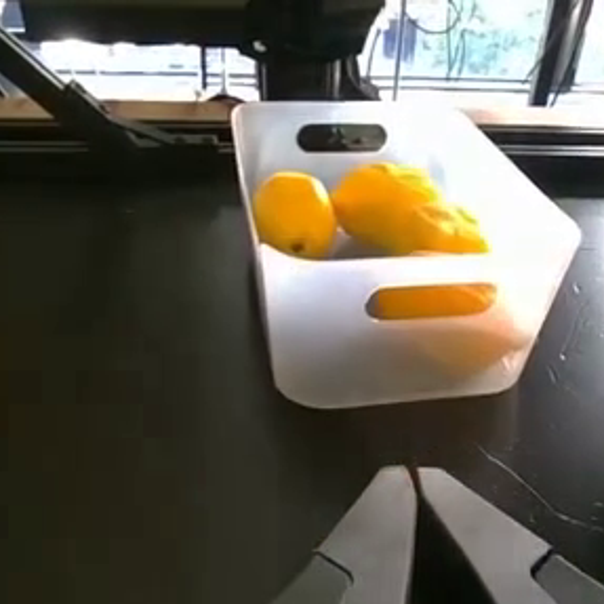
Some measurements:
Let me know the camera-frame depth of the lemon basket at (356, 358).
11.9 in
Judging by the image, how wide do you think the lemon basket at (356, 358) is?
5.6 in
